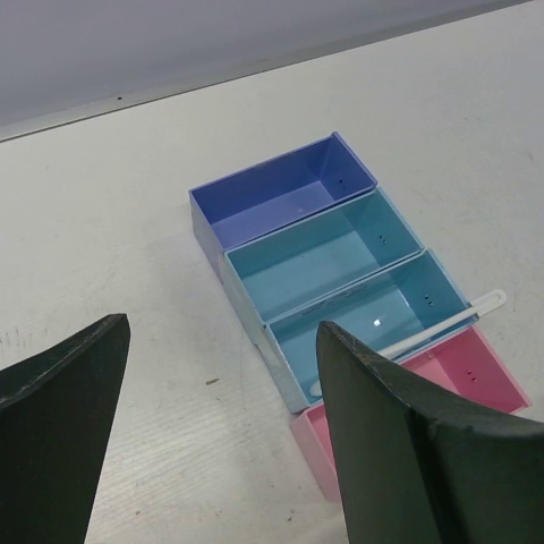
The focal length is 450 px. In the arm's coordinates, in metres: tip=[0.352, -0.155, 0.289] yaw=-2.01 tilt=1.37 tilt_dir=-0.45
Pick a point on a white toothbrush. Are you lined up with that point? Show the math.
White toothbrush: at (491, 300)
Going straight down, the gripper lands at: (213, 439)
Error right in the image ≈ 0.224 m
Error up in the image ≈ 0.100 m
Image right, in the arm's axes = (cos(yaw), sin(yaw)) = (cos(-2.01), sin(-2.01)) = (-0.425, -0.905)
Image up, in the arm's axes = (-sin(yaw), cos(yaw)) = (0.905, -0.425)
Move = error right × image right + error up × image up = 0.224 × (-0.425, -0.905) + 0.100 × (0.905, -0.425) = (-0.005, -0.245) m
New position = tip + move = (0.352, -0.155) + (-0.005, -0.245) = (0.347, -0.400) m
Distance to move = √((-0.005)² + (-0.245)²) = 0.245 m
Lined up (within 0.02 m)? 0.245 ≥ 0.02, so no
